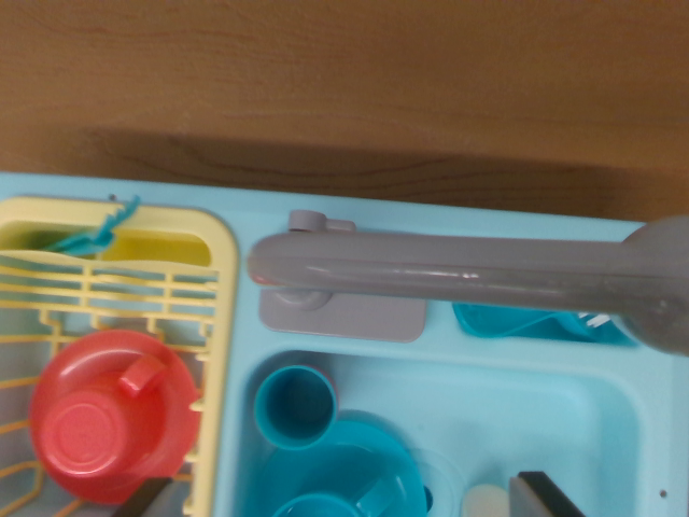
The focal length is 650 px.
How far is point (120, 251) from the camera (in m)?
0.354
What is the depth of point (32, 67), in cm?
47.1
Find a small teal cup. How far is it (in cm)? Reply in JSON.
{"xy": [295, 404], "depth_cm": 38.4}
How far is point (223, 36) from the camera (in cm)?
46.5
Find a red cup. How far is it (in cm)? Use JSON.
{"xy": [113, 420], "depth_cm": 34.8}
